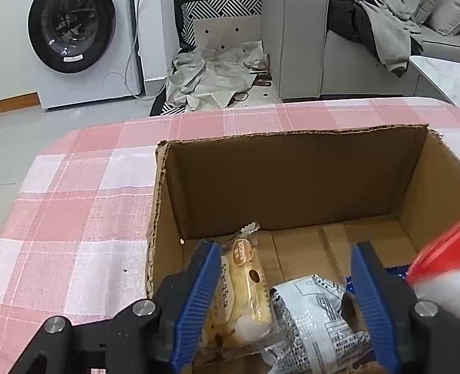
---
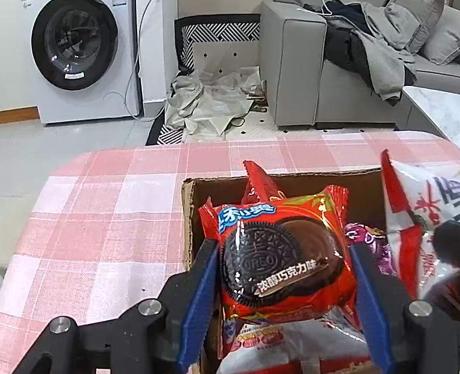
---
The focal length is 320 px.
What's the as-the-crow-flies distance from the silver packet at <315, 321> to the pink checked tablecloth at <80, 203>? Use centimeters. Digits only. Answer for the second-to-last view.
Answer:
28.4
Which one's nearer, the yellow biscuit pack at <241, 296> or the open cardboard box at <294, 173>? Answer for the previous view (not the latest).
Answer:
yellow biscuit pack
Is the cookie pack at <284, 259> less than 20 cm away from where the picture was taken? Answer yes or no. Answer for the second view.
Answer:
Yes.
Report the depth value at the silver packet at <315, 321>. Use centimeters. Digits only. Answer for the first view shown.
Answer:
15.0
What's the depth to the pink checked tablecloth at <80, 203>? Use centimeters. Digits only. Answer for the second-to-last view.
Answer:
33.1
